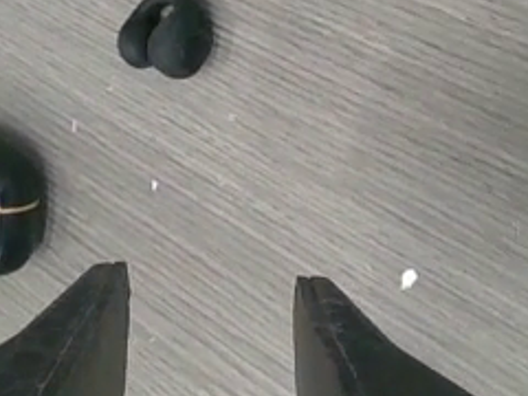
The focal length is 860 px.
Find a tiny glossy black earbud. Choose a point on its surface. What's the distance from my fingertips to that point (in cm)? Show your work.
Where the fingertips would meet: at (207, 296), depth ≈ 14.9 cm
Tiny glossy black earbud: at (168, 34), depth ≈ 21.5 cm
Ahead = object depth - fingertip depth = 21.5 - 14.9 = 6.6 cm
Right of the fingertips ≈ -1.1 cm
Down from the fingertips ≈ -5.7 cm
Total distance = √(ahead² + right² + down²) = √(6.6² + (-1.1)² + (-5.7)²) = 8.8 cm
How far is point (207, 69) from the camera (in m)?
0.23
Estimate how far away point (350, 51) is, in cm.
20.0
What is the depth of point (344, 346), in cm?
10.6
